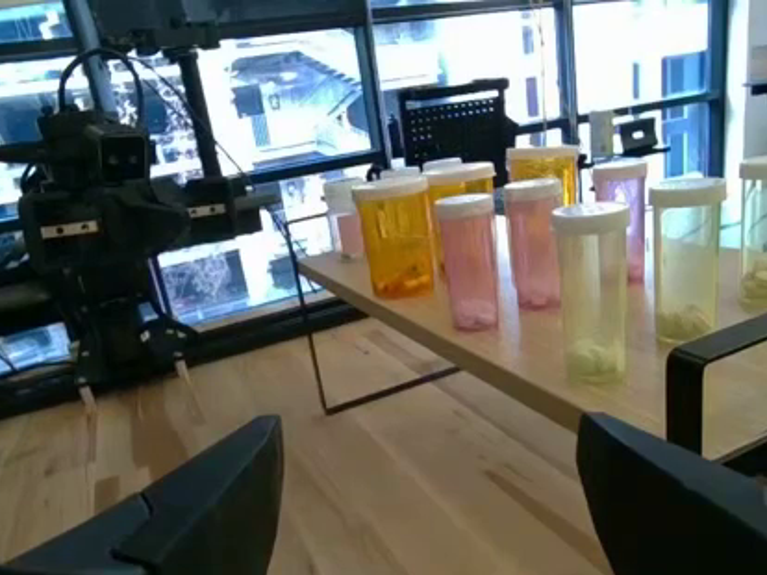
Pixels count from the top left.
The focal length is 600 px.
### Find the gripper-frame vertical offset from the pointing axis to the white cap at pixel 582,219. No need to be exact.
2 cm up

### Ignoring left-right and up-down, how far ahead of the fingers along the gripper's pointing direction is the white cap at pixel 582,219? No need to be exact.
~10 cm

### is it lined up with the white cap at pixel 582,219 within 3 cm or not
no

